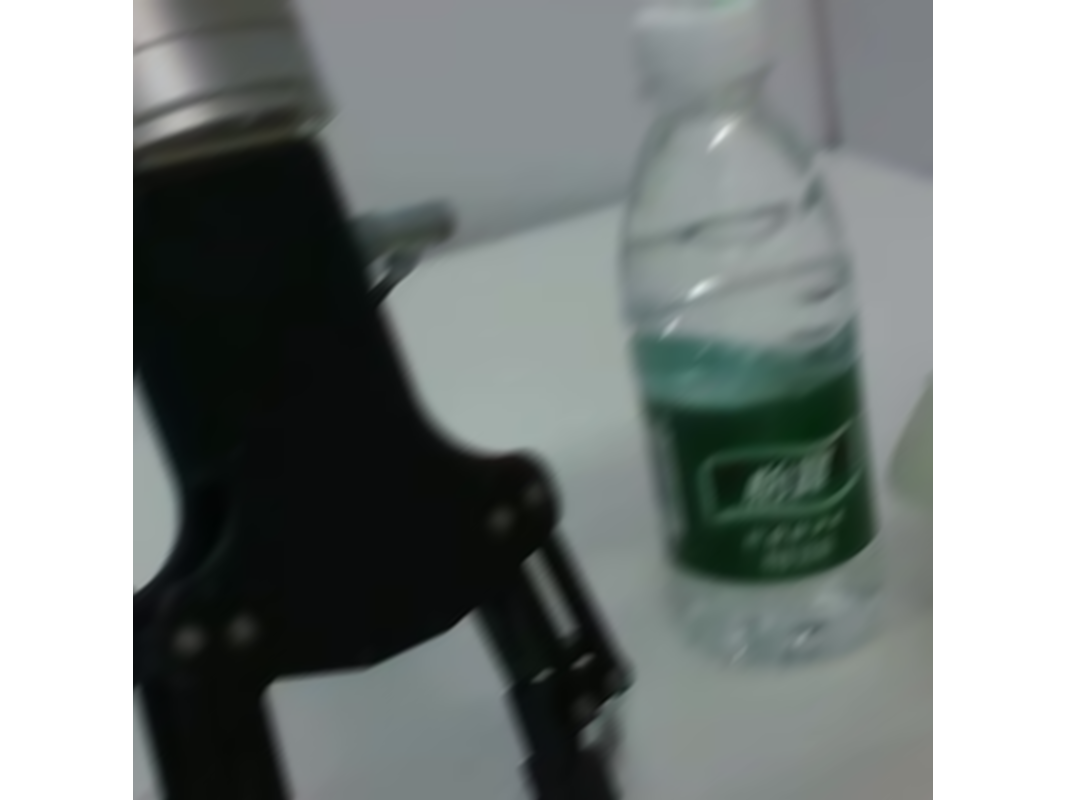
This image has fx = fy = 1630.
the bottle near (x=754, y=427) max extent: 7 in
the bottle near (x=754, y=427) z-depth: 16 in
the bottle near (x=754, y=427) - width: 2 in
